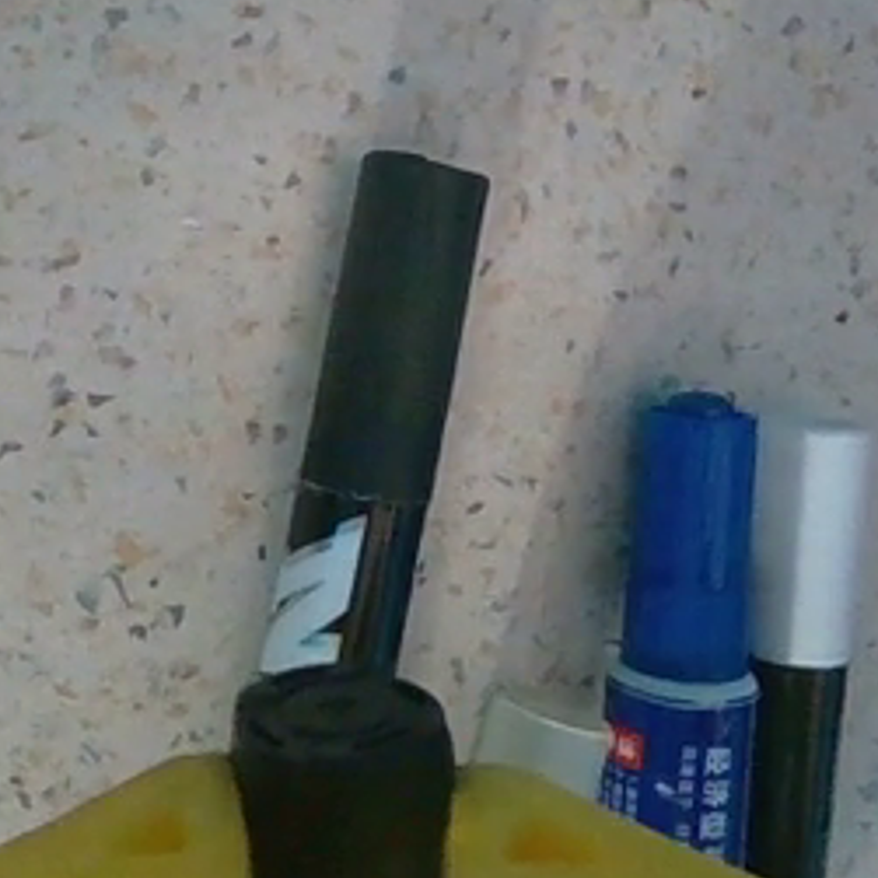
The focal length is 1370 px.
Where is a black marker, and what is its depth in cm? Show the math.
Location: (418, 211)
Endpoints: (315, 408), (442, 434)
Size in the image = √((442 - 315)² + (434 - 408)²) = 130 px
True size ≈ 1.4 cm
Distance from the camera = focal length · true size / size in the image = 1370 · 1.4 / 130 = 14.8 cm
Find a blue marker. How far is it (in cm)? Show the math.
Location: (683, 690)
Endpoints: (622, 619), (748, 630)
Size in the image = √((748 - 622)² + (630 - 619)²) = 126 px
True size ≈ 1.5 cm
Distance from the camera = focal length · true size / size in the image = 1370 · 1.5 / 126 = 16.3 cm
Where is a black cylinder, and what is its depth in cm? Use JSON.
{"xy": [341, 753], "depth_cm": 8.7}
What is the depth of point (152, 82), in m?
0.15
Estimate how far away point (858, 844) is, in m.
0.20
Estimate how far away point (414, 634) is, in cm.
16.9
